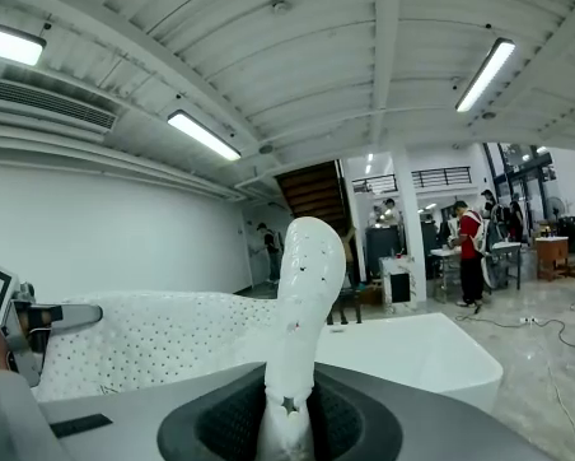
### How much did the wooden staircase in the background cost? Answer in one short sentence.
The photo can't tell us what the staircase cost.

### what is distance between pixel (393, 343) and the spot at (421, 353)
Tell me briefly.
Around 0.17 m.

### How far from the camera would you say the spot at (421, 353) is? Tell me briefly.
That's 0.66 m.

### I'd like the distance from the camera to pixel (420, 127). Tell me briefly.
2.78 m from the camera.

### What is the distance between the camera and pixel (393, 233)? Tell me briefly.
About 3.00 m.

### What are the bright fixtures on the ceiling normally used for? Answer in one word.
Lighting

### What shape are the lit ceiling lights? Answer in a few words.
Long, narrow rectangles

